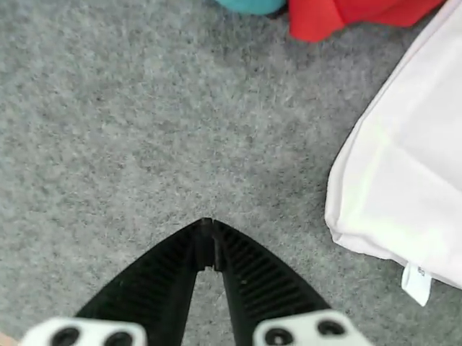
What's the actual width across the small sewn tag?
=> Roughly 1.7 centimeters.
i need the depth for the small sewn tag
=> Roughly 15.5 centimeters.
